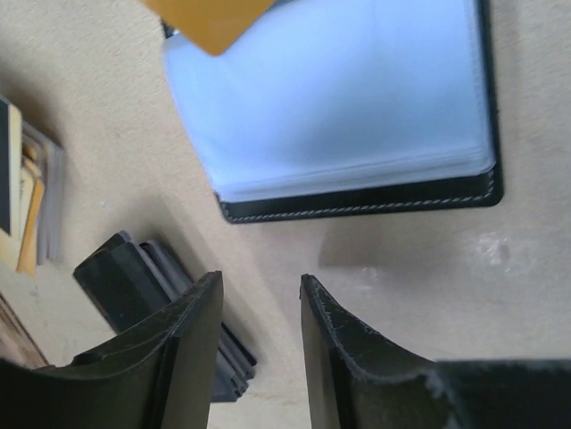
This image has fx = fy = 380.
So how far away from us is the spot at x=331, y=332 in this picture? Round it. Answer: roughly 9 cm
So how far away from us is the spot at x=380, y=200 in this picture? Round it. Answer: roughly 13 cm
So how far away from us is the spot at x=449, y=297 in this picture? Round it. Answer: roughly 14 cm
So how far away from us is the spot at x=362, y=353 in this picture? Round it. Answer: roughly 7 cm
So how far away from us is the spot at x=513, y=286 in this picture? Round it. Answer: roughly 13 cm
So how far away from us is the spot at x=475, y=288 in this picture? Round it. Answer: roughly 13 cm
